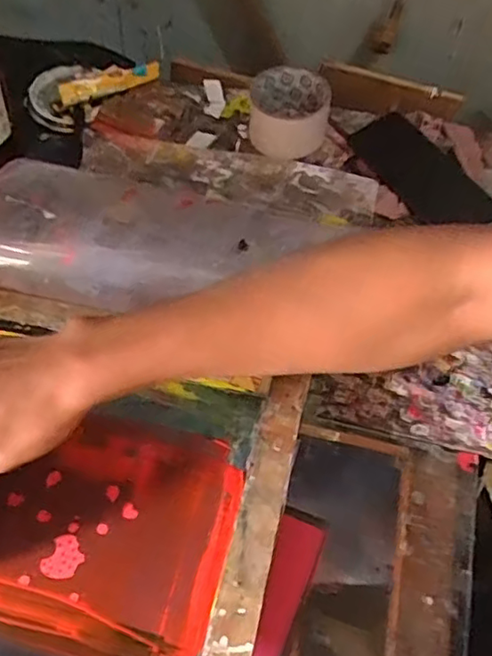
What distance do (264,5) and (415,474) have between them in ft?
2.480

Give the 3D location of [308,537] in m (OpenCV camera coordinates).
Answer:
(0.044, 0.150, 0.422)

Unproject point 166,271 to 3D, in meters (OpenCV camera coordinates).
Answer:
(-0.060, -0.041, 0.456)

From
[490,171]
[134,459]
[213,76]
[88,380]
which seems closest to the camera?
[88,380]

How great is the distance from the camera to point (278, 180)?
61.7 centimetres

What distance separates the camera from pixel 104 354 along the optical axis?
323mm

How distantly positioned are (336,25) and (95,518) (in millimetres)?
833

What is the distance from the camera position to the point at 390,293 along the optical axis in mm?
331

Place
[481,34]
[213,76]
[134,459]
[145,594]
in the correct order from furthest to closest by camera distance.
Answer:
[481,34] > [213,76] > [134,459] > [145,594]

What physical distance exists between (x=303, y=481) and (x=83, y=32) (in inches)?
31.43

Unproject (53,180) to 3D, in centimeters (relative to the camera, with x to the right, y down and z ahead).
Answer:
(-15.4, -11.6, 49.1)

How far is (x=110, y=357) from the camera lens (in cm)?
32.3

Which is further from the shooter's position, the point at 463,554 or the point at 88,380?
the point at 463,554

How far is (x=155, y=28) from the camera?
39.21 inches

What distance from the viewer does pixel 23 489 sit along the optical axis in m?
0.434

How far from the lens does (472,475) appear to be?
1.542 ft

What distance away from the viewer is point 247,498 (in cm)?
40.0

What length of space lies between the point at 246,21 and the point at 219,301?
77.3 centimetres

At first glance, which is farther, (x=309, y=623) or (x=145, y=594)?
(x=309, y=623)

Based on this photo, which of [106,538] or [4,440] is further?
[106,538]

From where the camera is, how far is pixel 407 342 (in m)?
0.343

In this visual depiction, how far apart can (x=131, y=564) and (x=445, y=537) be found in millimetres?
229

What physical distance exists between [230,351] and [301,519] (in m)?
0.163
